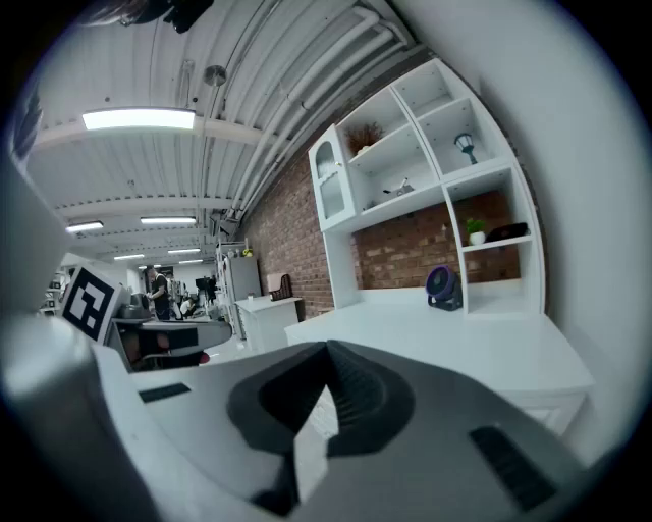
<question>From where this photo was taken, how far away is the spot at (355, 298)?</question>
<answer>1.07 m.</answer>
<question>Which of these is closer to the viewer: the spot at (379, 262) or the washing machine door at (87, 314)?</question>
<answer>No washing machine door in view.</answer>
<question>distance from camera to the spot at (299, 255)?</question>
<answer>1.77 m.</answer>
